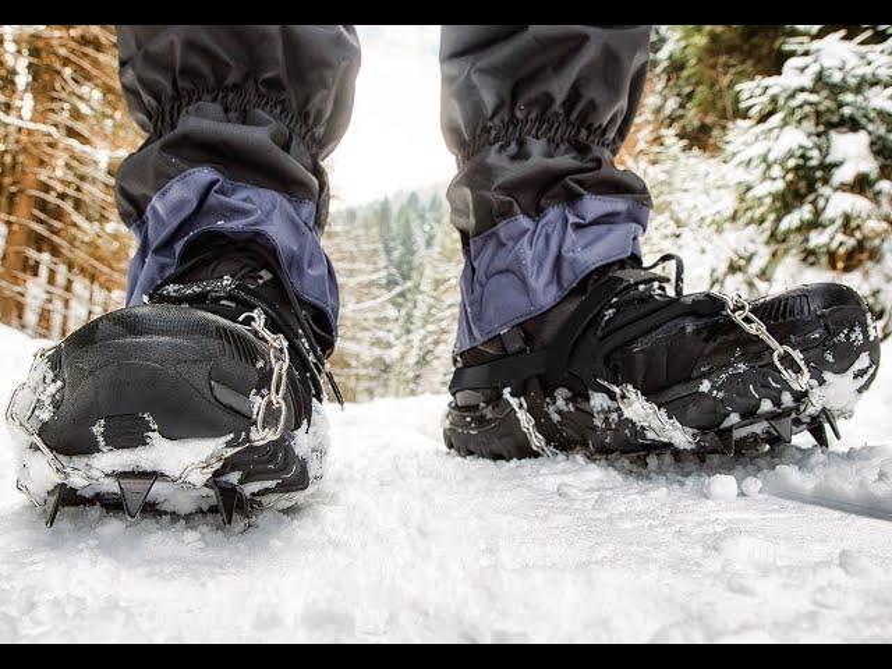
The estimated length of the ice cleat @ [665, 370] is 0.261 m.
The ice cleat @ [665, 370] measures 0.110 m across.
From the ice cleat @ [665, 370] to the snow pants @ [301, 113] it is 0.302 m.
